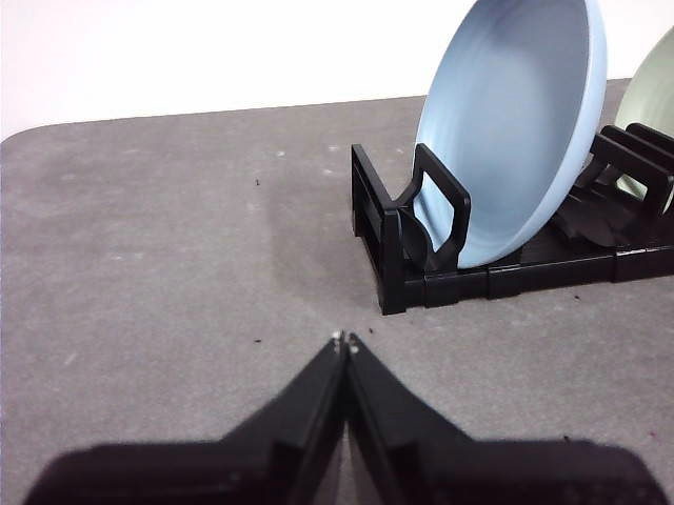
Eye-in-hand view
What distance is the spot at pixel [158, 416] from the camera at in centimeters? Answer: 25.6cm
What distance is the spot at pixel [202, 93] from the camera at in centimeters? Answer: 71.1cm
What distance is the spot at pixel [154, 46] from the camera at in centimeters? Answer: 67.0cm
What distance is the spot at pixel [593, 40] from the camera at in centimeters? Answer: 23.6cm
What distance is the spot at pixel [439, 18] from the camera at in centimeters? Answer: 70.9cm
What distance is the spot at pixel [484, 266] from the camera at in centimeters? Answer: 32.3cm
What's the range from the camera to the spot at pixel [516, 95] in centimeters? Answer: 32.9cm
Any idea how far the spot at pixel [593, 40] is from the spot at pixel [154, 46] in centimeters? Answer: 61.0cm
